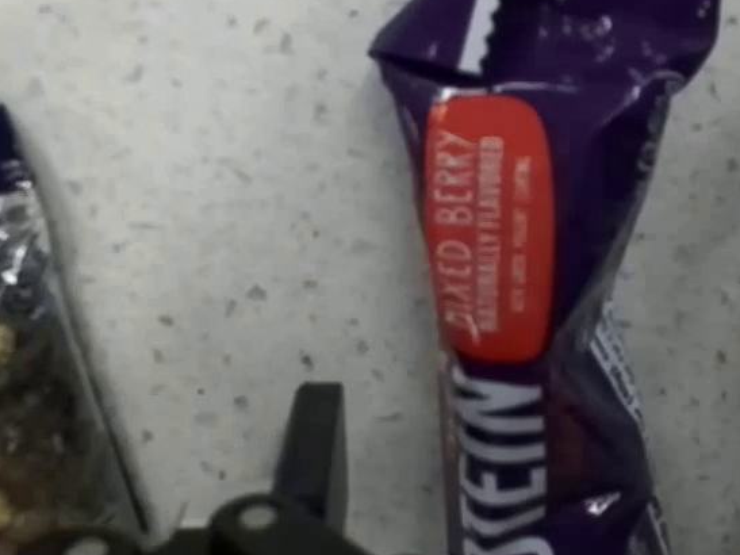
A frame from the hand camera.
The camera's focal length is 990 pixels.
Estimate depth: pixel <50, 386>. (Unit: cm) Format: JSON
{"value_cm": 15.7}
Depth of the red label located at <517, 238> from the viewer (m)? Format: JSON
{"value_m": 0.134}
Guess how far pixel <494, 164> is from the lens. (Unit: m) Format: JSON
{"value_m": 0.134}
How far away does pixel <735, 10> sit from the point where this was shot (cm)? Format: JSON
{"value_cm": 15.3}
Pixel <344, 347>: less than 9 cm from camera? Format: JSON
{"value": false}
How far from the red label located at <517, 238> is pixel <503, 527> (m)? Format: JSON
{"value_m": 0.046}
